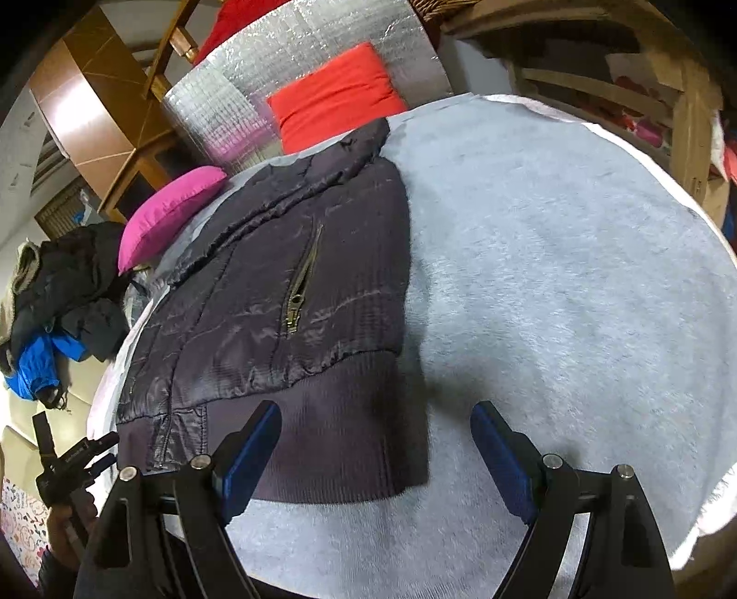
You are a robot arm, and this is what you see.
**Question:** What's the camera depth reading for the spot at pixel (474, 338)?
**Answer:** 16.2 centimeters.

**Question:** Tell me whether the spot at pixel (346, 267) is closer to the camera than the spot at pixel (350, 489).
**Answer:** No.

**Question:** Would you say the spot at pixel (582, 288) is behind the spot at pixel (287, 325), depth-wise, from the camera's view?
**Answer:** No.

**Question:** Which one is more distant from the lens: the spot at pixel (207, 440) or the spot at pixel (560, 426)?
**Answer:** The spot at pixel (207, 440).

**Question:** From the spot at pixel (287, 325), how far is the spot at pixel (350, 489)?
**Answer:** 12.5 centimeters.

